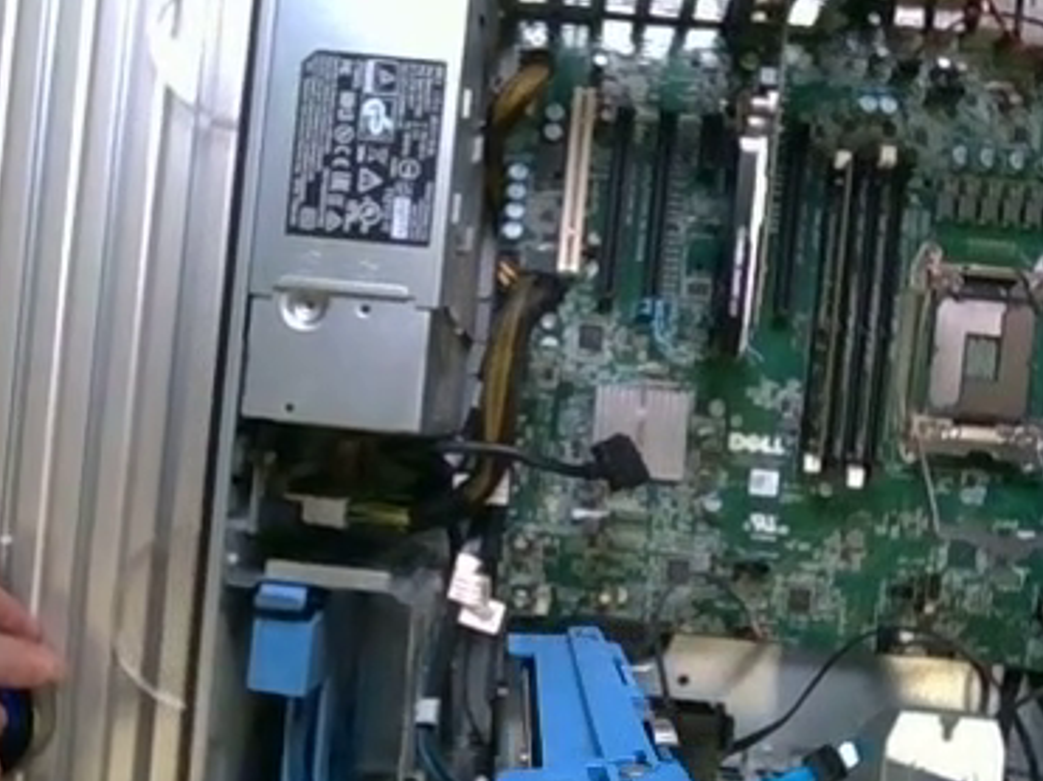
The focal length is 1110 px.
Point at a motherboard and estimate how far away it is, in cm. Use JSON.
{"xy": [886, 363], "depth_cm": 51.9}
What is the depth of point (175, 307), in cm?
56.2
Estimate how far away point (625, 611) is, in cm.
52.9
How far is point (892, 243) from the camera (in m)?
0.516
